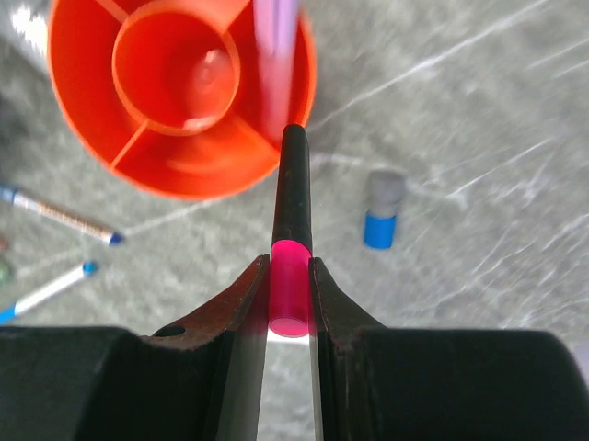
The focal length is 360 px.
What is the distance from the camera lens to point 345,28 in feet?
0.938

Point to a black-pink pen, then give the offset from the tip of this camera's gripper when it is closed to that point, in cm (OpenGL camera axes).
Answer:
(294, 184), offset (0.2, 3.4, -1.7)

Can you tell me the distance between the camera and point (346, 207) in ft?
1.112

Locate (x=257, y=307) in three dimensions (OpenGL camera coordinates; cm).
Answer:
(-1.2, -2.5, -10.1)

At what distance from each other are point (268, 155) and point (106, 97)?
114 mm

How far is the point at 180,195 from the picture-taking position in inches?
9.06

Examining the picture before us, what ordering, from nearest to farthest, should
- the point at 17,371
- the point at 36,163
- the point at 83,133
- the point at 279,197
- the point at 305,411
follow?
the point at 17,371 < the point at 279,197 < the point at 83,133 < the point at 36,163 < the point at 305,411

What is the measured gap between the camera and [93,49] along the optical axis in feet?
0.741

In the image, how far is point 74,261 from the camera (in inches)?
13.65

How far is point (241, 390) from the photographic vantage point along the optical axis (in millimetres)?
73

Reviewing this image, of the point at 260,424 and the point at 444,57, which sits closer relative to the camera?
the point at 444,57

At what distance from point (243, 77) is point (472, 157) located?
0.222 m

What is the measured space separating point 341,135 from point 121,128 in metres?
0.173

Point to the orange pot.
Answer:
(78, 138)

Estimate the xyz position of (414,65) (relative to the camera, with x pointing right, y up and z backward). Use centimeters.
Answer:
(9.4, 12.6, -29.7)

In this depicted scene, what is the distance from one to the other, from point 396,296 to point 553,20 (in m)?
0.277

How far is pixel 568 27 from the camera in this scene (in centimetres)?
29.2

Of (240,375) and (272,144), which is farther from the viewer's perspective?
(272,144)

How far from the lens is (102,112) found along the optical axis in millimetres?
231
